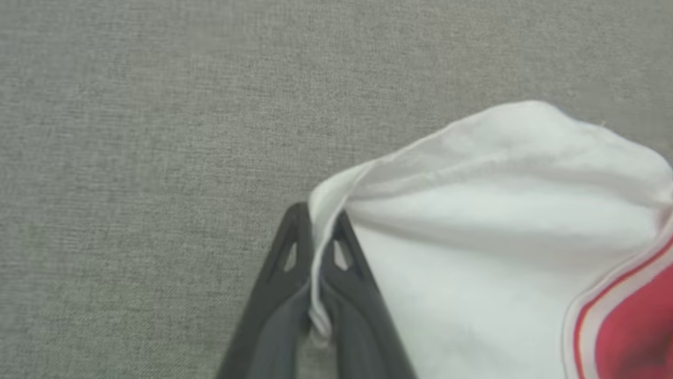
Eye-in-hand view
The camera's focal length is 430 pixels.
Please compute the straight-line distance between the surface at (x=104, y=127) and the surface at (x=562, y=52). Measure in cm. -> 23.4
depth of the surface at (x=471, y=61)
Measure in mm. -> 223
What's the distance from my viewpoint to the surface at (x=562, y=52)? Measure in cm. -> 24.1
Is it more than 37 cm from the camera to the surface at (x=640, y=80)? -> No
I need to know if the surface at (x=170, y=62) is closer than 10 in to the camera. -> Yes
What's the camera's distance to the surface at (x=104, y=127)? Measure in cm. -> 16.7
